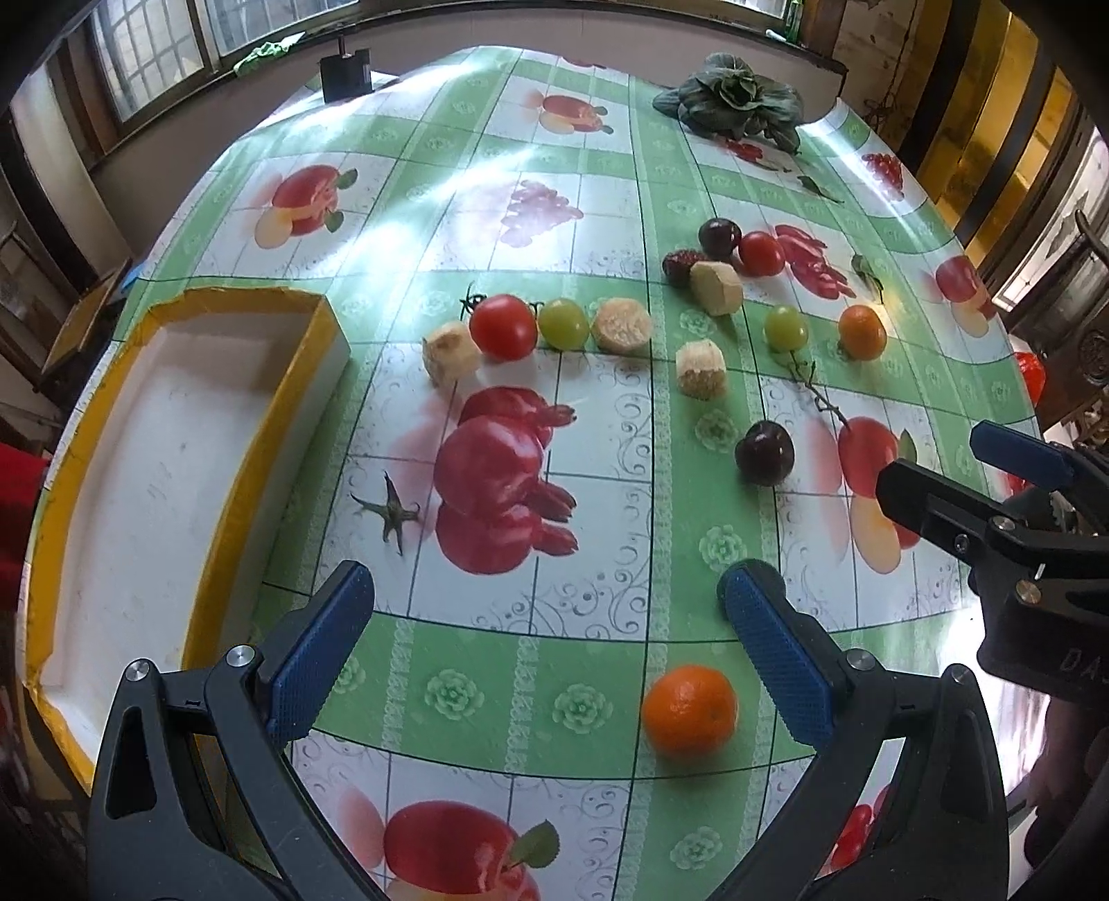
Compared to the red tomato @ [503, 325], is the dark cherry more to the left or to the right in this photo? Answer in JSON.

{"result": "right"}

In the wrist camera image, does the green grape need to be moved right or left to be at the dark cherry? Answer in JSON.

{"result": "right"}

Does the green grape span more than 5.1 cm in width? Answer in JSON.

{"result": false}

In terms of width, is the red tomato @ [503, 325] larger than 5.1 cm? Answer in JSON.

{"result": false}

